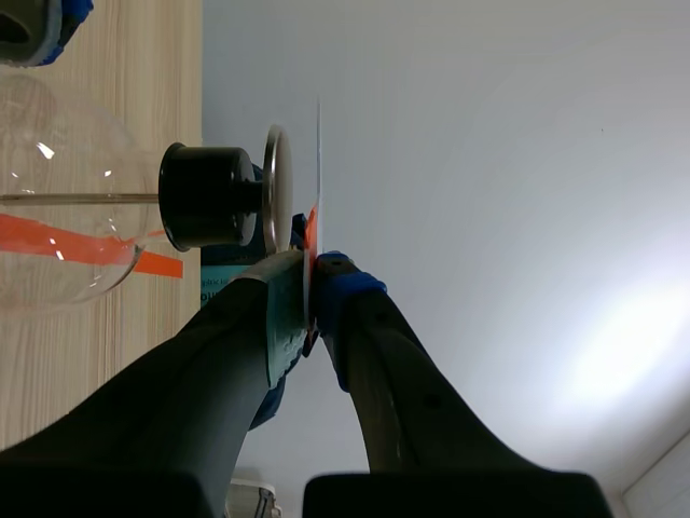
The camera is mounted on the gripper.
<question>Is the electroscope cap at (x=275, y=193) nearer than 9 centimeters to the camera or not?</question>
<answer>no</answer>
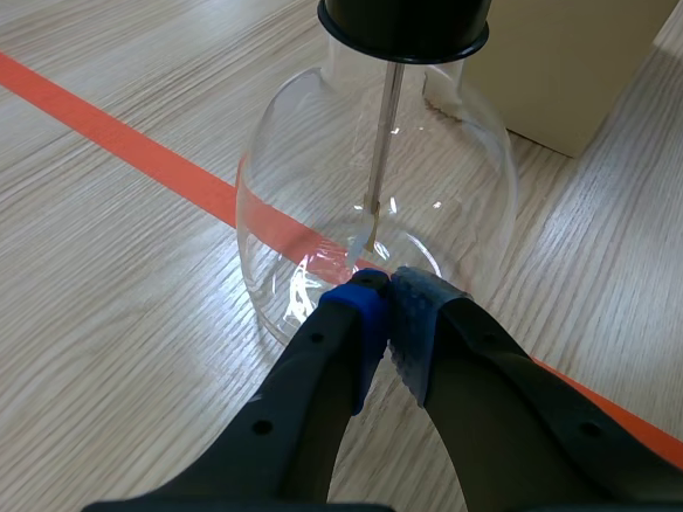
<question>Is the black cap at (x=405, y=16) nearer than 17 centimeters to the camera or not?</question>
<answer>yes</answer>
